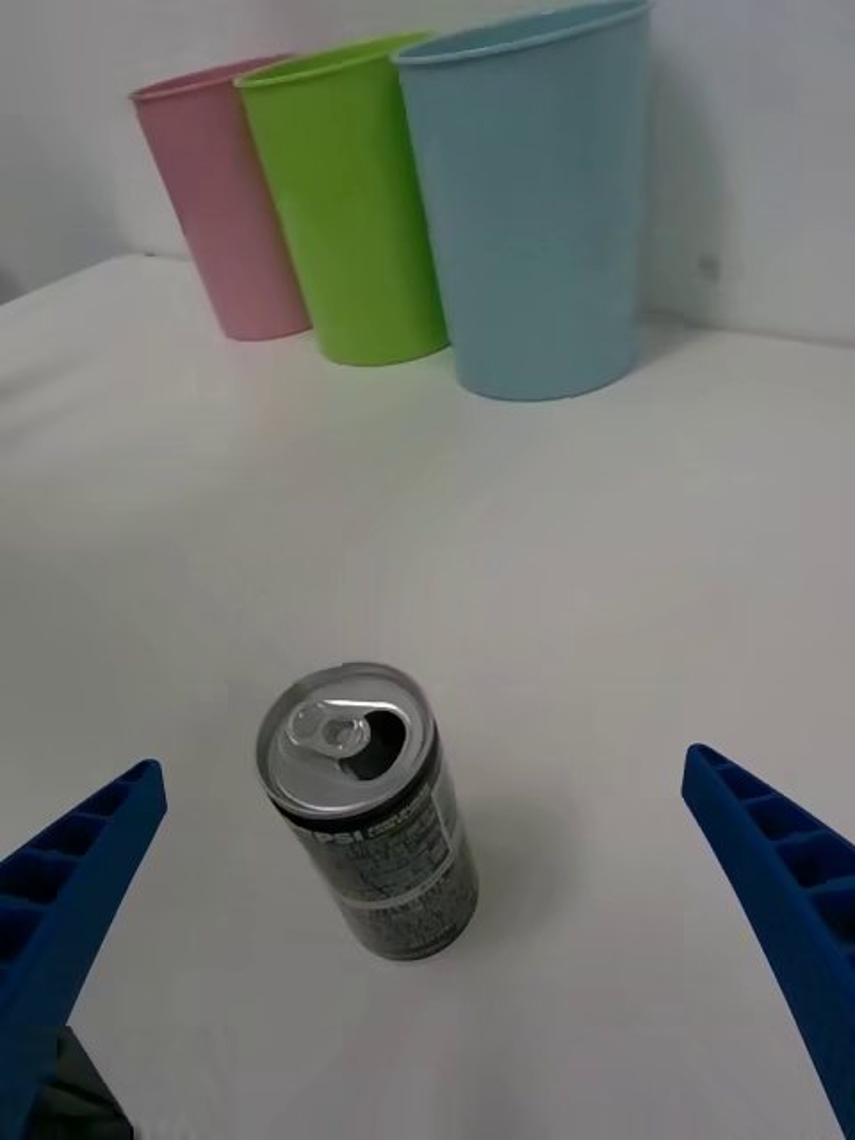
### The can: how wide in cm? Answer in JSON.
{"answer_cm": 4.8}

### Tell me how far into the scene the can sits, measured from the camera. (Unit: cm) Answer in JSON.
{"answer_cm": 18.1}

